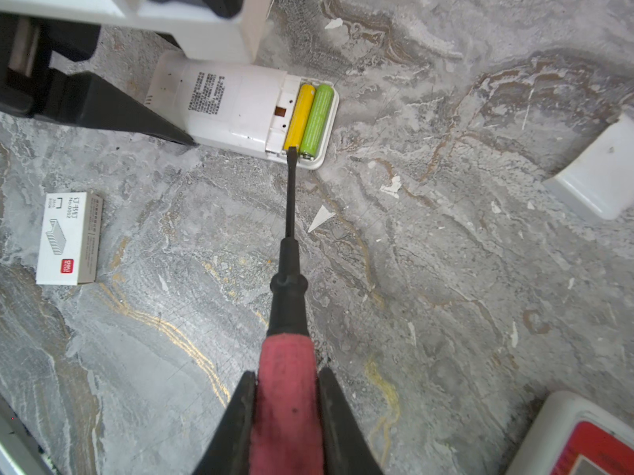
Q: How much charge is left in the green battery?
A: Can't tell the charge level from a photo.
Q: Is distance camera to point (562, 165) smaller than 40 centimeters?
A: yes
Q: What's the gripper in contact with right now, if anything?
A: The black jaw at the upper left looks to be at or against the white device with the open battery compartment.
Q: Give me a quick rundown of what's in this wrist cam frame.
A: A red and black probe-like tool points at a white handheld device with an open compartment holding a yellow and a green battery, all on a grey marble-patterned surface. A small white box with a red mark sits on the left, and a white plastic piece is on the right. Part of a red and white object shows in the bottom right corner, and black gripper parts are at the top left.
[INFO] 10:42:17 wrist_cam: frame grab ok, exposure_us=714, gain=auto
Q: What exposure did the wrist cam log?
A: 714 µs
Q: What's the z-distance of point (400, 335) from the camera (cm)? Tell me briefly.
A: By my estimate, point (400, 335) is 16.4 centimeters from the camera.
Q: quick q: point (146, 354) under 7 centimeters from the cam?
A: no
